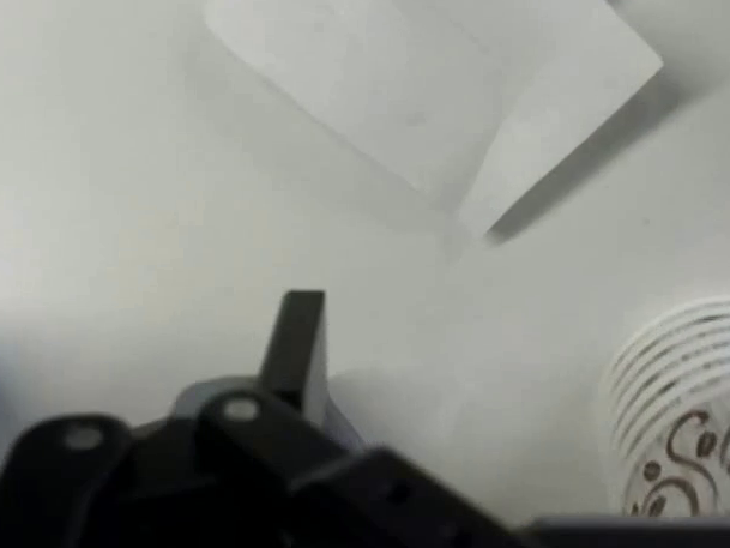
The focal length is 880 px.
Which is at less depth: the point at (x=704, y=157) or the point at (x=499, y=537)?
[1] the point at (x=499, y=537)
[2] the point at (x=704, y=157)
[1]
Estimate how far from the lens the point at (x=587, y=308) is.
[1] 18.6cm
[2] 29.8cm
[2]
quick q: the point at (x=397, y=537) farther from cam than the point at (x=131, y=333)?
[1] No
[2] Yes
[1]
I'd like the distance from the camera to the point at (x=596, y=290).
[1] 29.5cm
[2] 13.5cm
[1]
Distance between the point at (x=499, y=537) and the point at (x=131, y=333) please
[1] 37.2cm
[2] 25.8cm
[2]
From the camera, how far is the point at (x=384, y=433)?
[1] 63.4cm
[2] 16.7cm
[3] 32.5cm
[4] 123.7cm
[3]
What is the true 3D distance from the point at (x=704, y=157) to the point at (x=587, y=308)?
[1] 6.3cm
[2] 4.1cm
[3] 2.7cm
[1]
